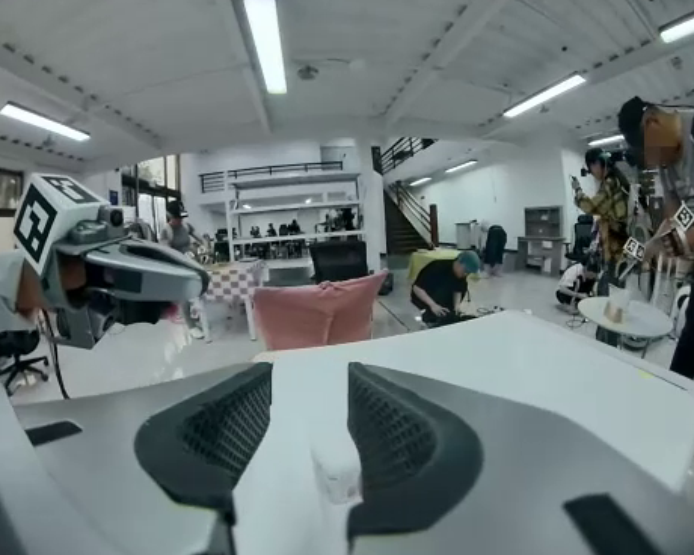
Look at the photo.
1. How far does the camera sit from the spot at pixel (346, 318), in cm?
~107.6 cm
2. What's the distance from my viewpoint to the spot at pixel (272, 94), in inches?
~96.6 in
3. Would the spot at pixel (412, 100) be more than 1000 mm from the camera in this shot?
yes
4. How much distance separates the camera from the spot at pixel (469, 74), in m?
~2.266 m
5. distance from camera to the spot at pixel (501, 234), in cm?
~423.7 cm
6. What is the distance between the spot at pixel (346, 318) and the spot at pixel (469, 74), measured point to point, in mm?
~3528 mm
